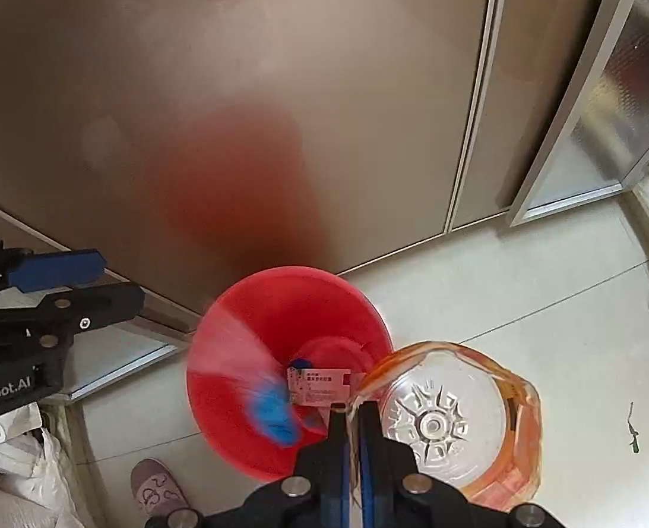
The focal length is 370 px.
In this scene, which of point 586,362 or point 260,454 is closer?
point 260,454

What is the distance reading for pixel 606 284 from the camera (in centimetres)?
50.6

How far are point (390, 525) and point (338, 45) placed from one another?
23.8 centimetres

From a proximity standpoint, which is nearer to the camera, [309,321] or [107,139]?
[107,139]

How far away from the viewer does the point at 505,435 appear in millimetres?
105

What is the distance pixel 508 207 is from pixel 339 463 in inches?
20.70

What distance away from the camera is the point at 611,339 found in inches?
18.55

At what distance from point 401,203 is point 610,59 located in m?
0.287

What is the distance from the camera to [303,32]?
0.184 metres

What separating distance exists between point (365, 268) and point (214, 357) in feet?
0.987

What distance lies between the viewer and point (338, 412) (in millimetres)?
111

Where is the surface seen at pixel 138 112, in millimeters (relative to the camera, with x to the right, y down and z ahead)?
(-116, -98, 193)

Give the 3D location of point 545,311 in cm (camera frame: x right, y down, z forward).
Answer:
(36.2, 6.7, 51.5)

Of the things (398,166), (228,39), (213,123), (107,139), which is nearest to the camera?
(228,39)

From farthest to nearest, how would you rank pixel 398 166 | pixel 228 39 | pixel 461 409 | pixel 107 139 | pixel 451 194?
pixel 451 194 → pixel 398 166 → pixel 107 139 → pixel 228 39 → pixel 461 409

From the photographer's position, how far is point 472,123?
1.003 feet

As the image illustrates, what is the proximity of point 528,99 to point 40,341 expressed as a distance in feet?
1.269

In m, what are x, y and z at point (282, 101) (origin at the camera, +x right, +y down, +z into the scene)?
(-0.029, -0.112, 0.232)

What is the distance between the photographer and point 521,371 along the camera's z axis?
0.489 metres

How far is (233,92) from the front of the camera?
0.210m

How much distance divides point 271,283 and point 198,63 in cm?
24.0

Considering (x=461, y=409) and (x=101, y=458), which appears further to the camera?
(x=101, y=458)

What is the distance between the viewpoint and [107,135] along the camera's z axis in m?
0.195
